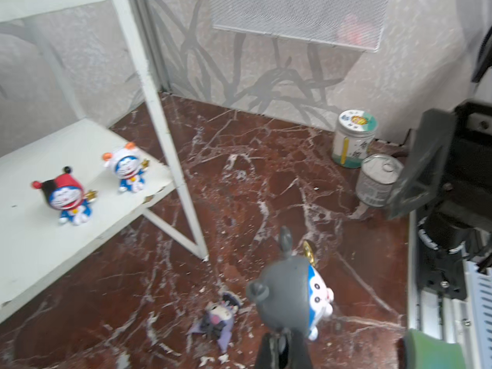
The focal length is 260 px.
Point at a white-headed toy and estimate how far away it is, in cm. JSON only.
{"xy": [124, 162], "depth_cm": 26.1}
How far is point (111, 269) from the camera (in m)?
0.405
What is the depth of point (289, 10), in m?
0.583
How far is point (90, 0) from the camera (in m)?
0.185
